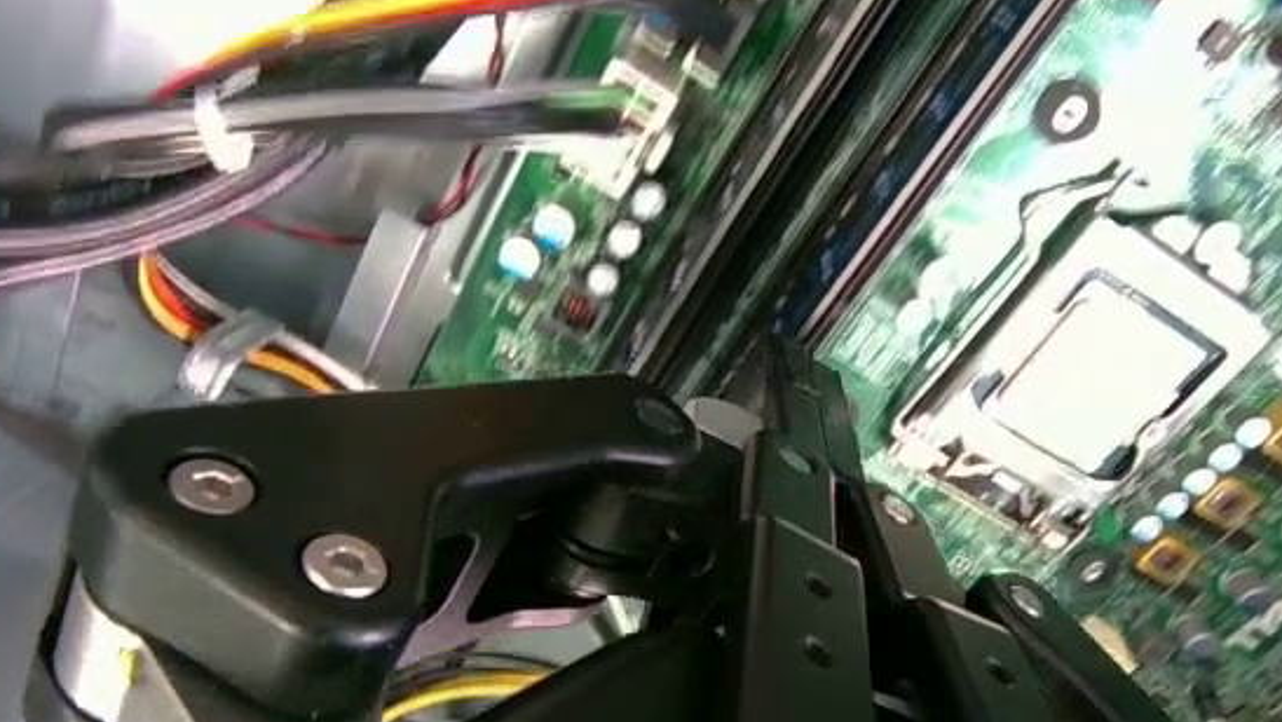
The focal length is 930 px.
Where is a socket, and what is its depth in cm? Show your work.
Position in the image: (1090, 380)
Endpoints: (945, 489), (1175, 258)
Span in pixels = √((1175 − 945)² + (489 − 258)²) = 326 px
Physical span ≈ 6.5 cm
Depth = focal length × physical span ÷ span in pixels = 930 × 6.5 ÷ 326 = 18.5 cm
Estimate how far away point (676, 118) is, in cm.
16.3
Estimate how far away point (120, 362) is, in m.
0.168
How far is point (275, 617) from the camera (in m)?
0.068
